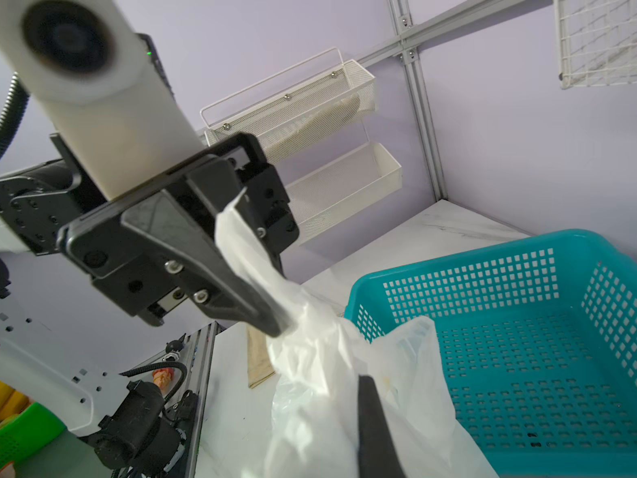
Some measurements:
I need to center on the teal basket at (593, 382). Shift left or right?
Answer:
right
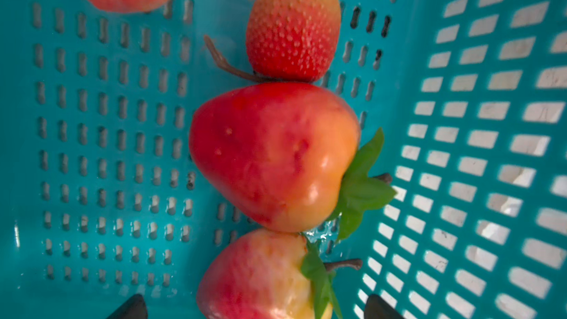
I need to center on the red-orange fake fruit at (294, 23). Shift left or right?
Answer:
right
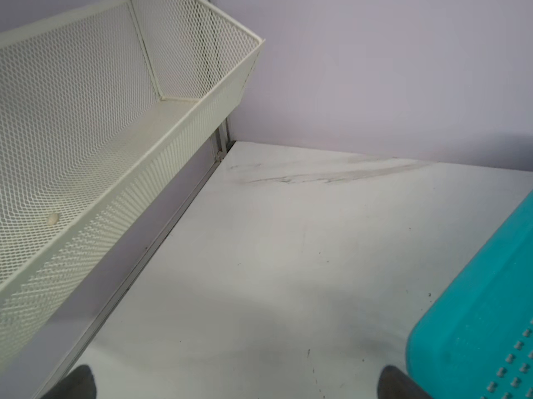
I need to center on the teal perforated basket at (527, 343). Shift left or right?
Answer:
right
